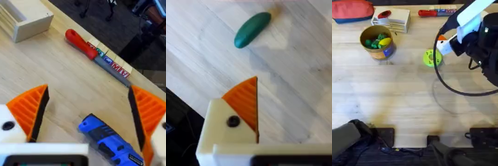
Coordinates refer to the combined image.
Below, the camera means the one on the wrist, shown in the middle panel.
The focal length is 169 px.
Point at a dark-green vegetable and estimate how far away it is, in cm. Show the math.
Position in the image: (252, 29)
Edges: (234, 45), (268, 12)
Apparent span = sqrt((268 - 234)^2 + (45 - 12)^2) = 47 px
Physical span ≈ 9.4 cm
Depth = focal length * physical span / apparent span = 169 * 9.4 / 47 = 33.8 cm
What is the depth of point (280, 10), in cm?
34.2
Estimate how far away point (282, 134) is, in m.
0.404
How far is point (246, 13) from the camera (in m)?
0.354
